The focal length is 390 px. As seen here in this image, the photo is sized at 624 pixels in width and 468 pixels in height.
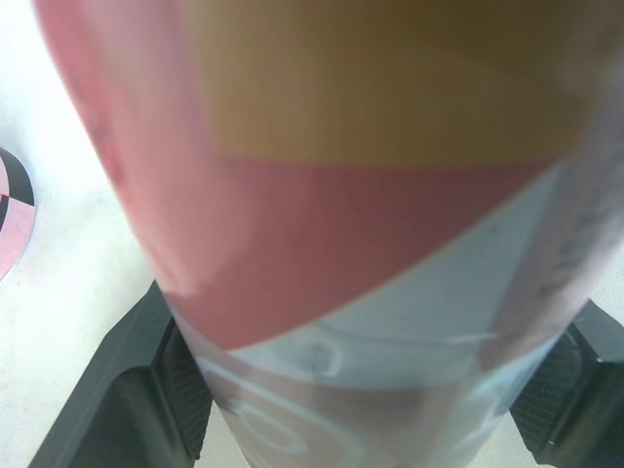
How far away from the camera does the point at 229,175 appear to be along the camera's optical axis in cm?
5.0

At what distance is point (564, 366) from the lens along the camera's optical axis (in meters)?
0.06

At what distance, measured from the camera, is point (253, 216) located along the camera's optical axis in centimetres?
5.2

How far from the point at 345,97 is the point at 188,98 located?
19 mm

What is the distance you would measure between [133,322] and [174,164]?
0.097 ft

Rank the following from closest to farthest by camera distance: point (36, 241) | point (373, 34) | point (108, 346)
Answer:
point (373, 34)
point (108, 346)
point (36, 241)

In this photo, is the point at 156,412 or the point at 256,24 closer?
the point at 256,24

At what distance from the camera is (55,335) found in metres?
0.12

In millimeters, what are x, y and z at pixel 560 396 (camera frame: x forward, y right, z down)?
(62, 41, 27)

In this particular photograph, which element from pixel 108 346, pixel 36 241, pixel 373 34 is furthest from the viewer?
pixel 36 241

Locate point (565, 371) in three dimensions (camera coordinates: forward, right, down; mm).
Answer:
(61, 41, 22)

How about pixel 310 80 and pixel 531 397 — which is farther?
pixel 531 397

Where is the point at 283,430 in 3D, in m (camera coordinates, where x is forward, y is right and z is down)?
(0.063, -0.005, 0.033)

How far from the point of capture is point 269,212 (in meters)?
0.05

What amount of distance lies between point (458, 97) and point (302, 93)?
1.8cm

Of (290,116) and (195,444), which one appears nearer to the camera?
(290,116)

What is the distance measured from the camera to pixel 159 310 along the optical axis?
0.216 ft

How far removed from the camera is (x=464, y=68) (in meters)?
0.04

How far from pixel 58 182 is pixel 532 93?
0.15 meters

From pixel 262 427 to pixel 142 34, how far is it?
61 millimetres

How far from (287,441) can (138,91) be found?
0.06 metres

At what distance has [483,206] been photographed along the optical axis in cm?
4.9

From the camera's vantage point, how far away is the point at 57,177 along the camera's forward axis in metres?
0.14
